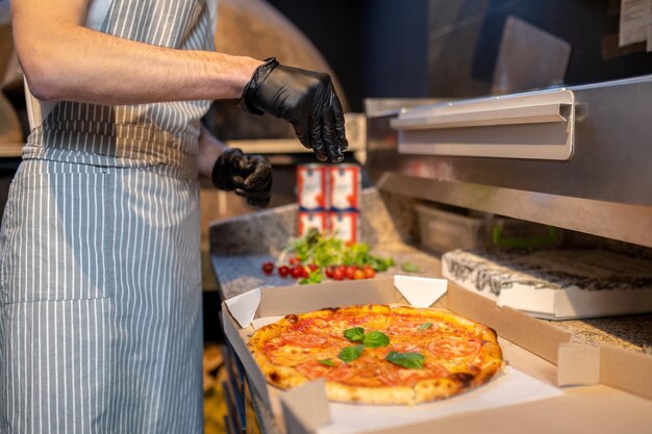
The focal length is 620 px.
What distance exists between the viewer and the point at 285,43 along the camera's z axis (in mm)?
3998

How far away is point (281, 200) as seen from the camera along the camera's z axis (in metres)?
3.58

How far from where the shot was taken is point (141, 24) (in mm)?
1352

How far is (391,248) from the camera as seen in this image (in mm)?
2469

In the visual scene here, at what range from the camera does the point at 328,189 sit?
237 cm

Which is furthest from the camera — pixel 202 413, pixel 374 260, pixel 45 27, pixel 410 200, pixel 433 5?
pixel 433 5

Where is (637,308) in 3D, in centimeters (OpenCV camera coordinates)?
(67, 20, 133)

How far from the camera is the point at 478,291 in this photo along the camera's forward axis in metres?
1.52

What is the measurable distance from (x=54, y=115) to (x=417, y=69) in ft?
11.8

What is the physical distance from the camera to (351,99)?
6449mm

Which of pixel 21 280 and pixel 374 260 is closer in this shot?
pixel 21 280

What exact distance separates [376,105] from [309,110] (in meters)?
1.32

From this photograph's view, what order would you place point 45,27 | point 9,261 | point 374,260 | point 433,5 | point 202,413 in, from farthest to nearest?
point 433,5 > point 374,260 > point 202,413 > point 9,261 > point 45,27

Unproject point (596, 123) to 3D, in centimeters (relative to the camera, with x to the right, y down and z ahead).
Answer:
(46, -16, 105)

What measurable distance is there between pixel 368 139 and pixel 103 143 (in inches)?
49.6

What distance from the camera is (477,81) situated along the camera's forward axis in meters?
2.79

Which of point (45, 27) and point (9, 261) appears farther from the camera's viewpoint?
point (9, 261)

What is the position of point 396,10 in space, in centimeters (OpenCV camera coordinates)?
(57, -168, 502)

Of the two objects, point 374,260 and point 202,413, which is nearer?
point 202,413

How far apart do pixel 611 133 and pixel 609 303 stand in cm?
45

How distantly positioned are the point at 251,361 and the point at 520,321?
0.51 m

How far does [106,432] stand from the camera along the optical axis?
1295 millimetres

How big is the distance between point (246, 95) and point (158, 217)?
397 mm
